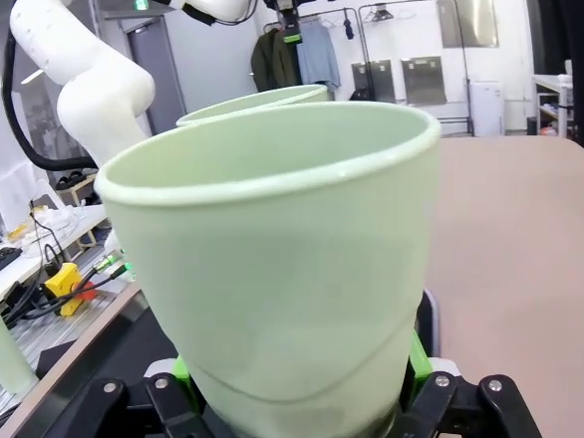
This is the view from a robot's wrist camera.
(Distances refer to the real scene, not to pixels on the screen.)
The straight-line distance between the spot at pixel (475, 321) and the spot at pixel (574, 254) is 13.1cm.
The spot at pixel (269, 168) lies at a distance from the spot at pixel (423, 175) of about 6.1cm.
From the lens, the spot at pixel (108, 276) is about 61.7cm away.
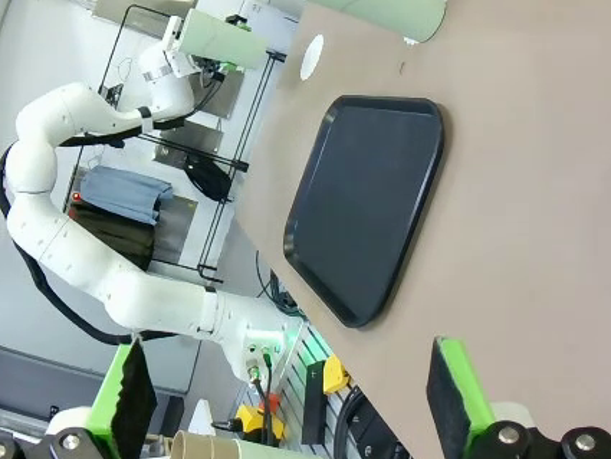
The straight-line distance between the spot at pixel (236, 297) and the spot at pixel (608, 147) is 85.9cm.
The spot at pixel (283, 323) lies at a distance from the spot at pixel (423, 387) of about 64.9cm.
From the lens, the spot at pixel (608, 147) is about 32.2cm away.
